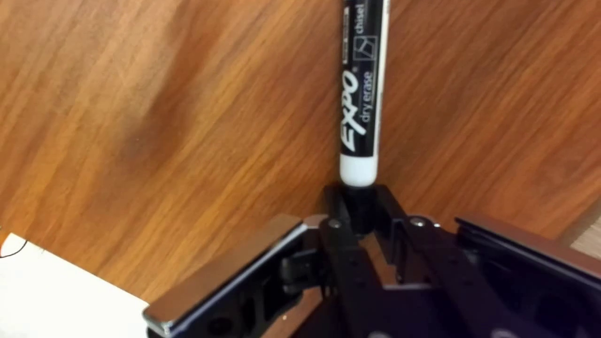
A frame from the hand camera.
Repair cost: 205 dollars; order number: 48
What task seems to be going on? Picking up or moving a marker
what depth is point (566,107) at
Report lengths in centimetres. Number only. 16.4
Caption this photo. A robotic gripper reaches over a wooden surface with a paper at the corner.
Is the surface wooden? Yes, the surface has a visible wood grain.
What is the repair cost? The repair cost is 205 dollars.
